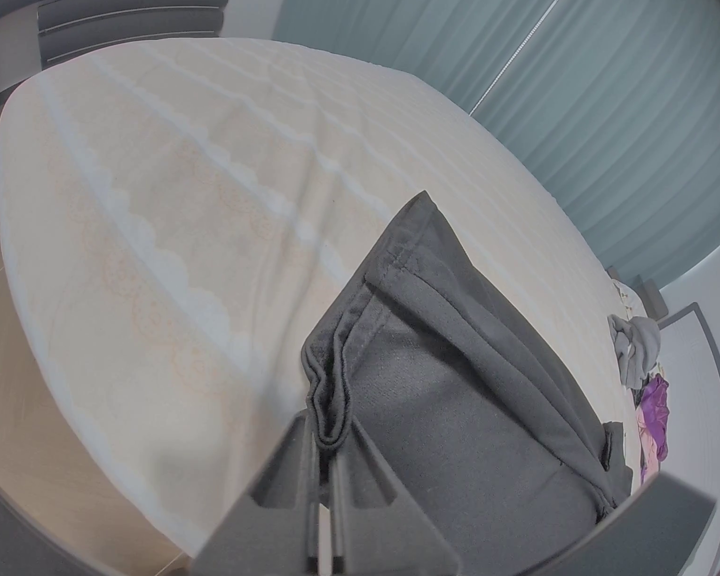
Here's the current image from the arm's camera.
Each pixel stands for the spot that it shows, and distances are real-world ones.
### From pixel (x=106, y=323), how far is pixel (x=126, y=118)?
around 6.9 inches

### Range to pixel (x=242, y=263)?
around 4.5 inches

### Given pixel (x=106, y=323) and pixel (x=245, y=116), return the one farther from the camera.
pixel (x=245, y=116)

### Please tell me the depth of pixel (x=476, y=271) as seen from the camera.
around 8.3 inches

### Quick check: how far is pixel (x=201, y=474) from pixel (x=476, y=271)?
around 9.2 inches

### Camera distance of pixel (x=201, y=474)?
around 2.5 inches

